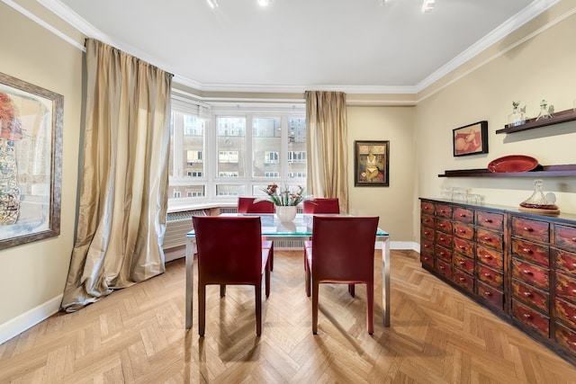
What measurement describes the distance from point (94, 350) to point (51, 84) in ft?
7.25

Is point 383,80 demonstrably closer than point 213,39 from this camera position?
No

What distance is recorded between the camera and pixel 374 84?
11.3 feet

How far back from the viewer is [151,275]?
101 inches

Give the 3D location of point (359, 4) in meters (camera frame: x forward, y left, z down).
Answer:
(1.86, -0.63, -1.65)

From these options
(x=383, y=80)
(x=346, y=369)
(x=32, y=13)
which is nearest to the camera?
(x=346, y=369)

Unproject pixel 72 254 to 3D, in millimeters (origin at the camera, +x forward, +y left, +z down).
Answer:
(2047, 2090, 611)

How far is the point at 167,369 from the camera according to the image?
4.43ft

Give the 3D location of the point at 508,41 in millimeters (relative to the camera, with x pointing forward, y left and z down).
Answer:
(2135, -2234, -1520)

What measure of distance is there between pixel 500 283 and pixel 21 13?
4.51m

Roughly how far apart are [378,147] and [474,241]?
1.96m

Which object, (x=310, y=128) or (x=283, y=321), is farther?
(x=310, y=128)

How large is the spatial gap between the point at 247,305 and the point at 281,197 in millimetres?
1103

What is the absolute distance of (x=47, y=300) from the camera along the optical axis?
6.07ft

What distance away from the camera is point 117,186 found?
2.30 metres

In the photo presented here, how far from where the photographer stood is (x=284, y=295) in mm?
2221

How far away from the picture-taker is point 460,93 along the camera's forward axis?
2746mm

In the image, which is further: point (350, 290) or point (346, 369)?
point (350, 290)

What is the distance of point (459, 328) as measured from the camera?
5.67ft

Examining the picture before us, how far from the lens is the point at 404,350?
4.93 feet

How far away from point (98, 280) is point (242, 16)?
2.99 m

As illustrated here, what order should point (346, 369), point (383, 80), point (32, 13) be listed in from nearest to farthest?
point (346, 369)
point (32, 13)
point (383, 80)

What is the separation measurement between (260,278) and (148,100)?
259 centimetres
